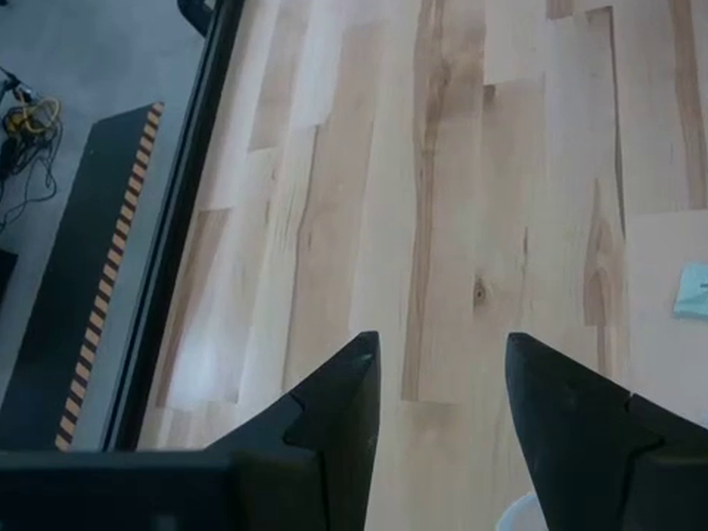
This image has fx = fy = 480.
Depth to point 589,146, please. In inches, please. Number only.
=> 11.1
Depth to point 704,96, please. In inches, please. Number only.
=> 10.0
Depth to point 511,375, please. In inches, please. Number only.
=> 3.9
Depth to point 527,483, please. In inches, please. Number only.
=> 9.5
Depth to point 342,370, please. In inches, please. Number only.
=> 3.3
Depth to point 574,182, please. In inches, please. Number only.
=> 11.0
